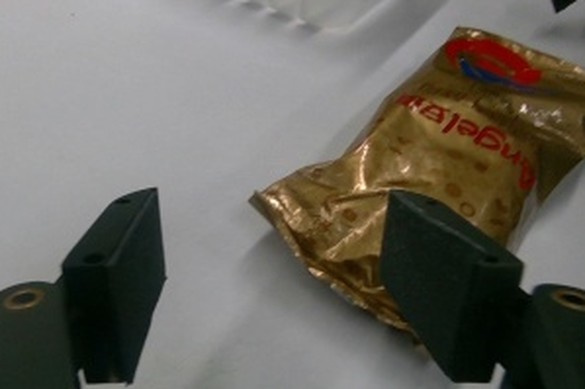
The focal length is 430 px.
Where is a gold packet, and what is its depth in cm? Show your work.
Location: (476, 137)
Edge pixels: (399, 86), (519, 233)
Span in pixels = √((519 − 399)² + (233 − 86)²) = 190 px
True span ≈ 7.8 cm
Distance from the camera = focal length × true span ÷ span in pixels = 430 × 7.8 ÷ 190 = 17.7 cm
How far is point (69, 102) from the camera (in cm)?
23.2
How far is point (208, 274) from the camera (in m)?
0.168
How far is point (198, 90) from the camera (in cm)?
24.4
